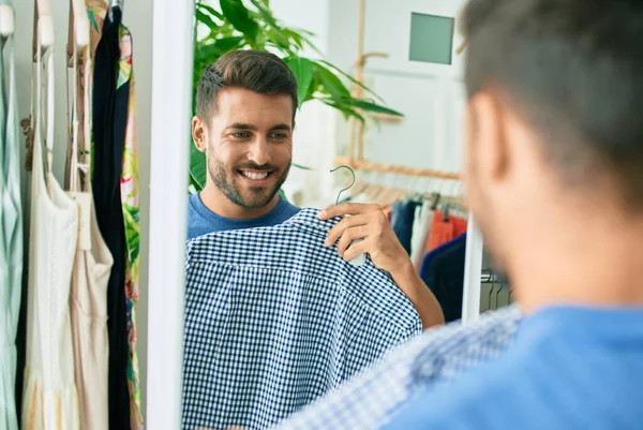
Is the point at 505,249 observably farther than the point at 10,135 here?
No

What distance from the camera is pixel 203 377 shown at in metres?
1.15

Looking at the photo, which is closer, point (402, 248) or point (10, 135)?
point (10, 135)

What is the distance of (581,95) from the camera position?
1.47 feet

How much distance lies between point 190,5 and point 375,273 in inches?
18.1

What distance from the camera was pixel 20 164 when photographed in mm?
1120

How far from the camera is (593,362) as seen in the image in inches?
15.7

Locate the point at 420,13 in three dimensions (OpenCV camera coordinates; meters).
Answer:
(0.15, -0.31, 1.24)

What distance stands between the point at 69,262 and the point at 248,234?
0.25m

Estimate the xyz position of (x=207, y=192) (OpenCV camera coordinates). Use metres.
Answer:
(-0.16, -0.03, 1.11)

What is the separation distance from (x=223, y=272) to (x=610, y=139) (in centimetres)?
77

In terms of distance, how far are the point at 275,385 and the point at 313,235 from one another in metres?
0.23

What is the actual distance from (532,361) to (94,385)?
2.45ft

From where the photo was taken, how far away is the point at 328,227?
1.15 meters

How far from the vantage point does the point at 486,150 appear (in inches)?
19.6

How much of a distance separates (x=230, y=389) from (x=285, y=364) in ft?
0.29

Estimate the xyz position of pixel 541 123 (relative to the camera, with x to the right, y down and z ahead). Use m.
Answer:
(0.13, -0.05, 0.46)

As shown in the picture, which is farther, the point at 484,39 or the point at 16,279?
the point at 16,279

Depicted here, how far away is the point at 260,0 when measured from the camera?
3.66 ft

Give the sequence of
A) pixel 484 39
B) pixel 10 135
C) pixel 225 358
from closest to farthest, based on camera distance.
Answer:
pixel 484 39
pixel 10 135
pixel 225 358

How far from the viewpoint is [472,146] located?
0.53 metres

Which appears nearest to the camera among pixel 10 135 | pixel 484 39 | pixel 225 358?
pixel 484 39

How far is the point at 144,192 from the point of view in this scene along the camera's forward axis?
118 cm
